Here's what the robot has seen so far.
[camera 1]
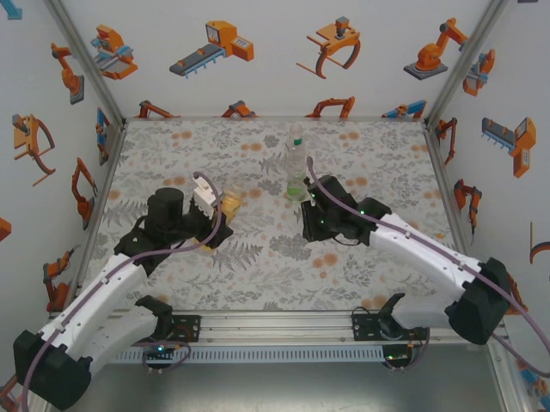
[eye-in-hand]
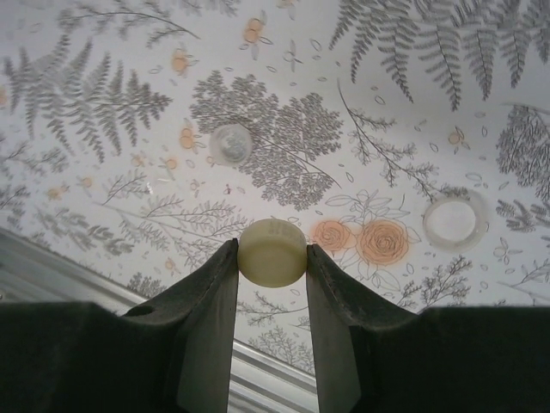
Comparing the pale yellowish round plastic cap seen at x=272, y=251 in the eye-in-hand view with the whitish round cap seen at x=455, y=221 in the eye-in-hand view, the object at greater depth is the whitish round cap.
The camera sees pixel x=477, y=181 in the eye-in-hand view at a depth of 24.2 centimeters.
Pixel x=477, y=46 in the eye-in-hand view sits 21.9 centimeters from the camera.
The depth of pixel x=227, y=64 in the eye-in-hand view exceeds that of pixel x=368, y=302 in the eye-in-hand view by 17.3 centimeters.
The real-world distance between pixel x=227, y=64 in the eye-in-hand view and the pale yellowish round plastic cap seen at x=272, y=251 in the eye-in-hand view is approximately 17.7 centimeters.
